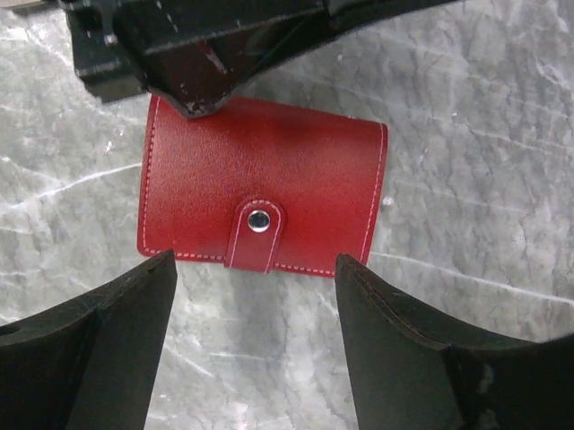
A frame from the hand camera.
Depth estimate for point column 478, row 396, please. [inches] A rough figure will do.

about 2 inches

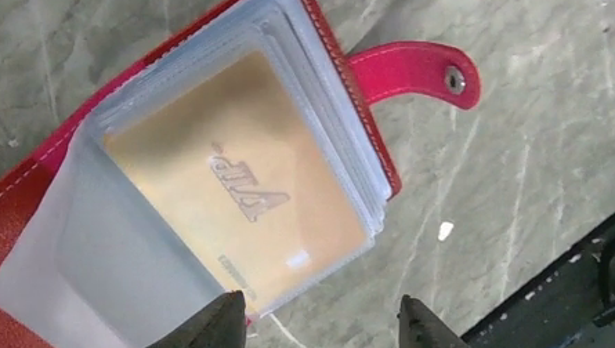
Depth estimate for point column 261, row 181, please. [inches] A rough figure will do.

about 8 inches

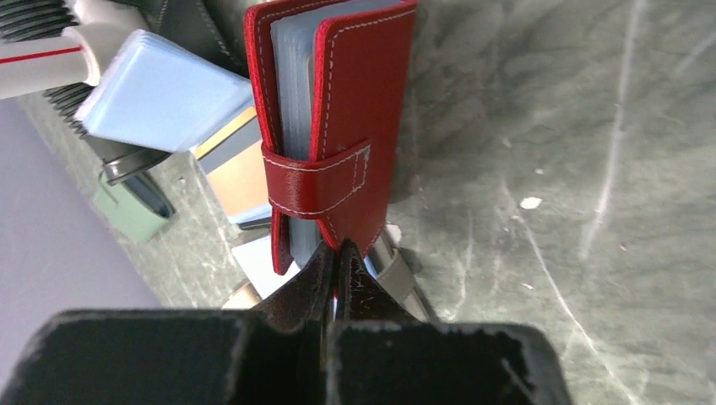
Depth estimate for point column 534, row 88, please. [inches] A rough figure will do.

about 5 inches

